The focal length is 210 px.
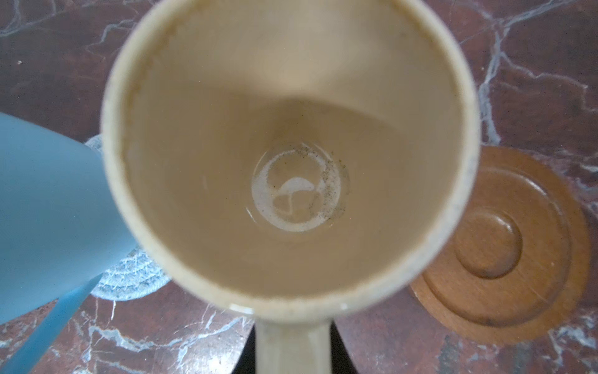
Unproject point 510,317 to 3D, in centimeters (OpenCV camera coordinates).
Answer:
(13.3, 7.3, 12.7)

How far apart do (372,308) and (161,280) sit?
140 mm

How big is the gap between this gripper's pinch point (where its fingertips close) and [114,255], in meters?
0.10

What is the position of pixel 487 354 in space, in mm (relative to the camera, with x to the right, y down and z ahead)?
(126, 99, 134)

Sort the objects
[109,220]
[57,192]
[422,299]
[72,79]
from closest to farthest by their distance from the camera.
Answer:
[57,192] → [109,220] → [422,299] → [72,79]

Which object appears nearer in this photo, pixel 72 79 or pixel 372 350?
pixel 372 350

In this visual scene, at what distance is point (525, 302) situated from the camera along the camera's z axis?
0.417ft

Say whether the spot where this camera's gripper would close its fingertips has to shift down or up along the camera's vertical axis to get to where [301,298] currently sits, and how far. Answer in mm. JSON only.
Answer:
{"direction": "up", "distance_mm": 30}

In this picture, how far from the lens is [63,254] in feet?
0.28

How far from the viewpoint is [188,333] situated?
0.470ft

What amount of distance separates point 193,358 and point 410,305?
0.15 meters

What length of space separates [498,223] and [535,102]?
8.2cm

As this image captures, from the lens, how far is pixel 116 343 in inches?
5.73

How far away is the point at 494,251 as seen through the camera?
0.433ft

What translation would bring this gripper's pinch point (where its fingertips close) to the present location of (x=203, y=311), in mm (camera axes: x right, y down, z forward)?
(-58, 28, 49)

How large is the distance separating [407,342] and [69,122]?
279 millimetres

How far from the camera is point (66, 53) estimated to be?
0.527 ft

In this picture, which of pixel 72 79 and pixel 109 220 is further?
pixel 72 79

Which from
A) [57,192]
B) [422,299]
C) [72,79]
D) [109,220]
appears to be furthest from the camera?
[72,79]

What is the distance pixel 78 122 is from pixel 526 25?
0.32 meters

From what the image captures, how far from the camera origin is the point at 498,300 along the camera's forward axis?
0.421 ft

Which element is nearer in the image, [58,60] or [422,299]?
[422,299]

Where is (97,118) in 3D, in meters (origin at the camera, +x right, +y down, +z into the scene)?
(-0.143, -0.049, 0.156)

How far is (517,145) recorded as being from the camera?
14.1 centimetres

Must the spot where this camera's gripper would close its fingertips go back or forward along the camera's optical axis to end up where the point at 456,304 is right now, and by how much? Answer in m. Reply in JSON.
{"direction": "forward", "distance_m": 0.035}

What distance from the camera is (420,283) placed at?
12.9cm
